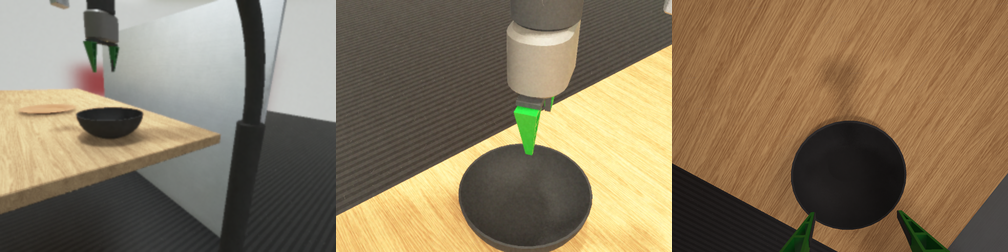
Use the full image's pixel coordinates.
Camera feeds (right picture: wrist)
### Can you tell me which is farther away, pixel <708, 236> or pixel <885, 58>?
pixel <708, 236>

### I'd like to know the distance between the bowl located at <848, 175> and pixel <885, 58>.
21.3 centimeters

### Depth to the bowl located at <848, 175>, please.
32.6 centimeters

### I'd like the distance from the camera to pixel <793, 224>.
34.3 centimeters

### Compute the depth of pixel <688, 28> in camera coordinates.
28.7 centimeters

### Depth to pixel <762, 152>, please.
32.0 centimeters

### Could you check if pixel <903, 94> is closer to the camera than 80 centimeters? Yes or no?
yes

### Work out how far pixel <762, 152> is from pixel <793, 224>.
15.0 centimeters

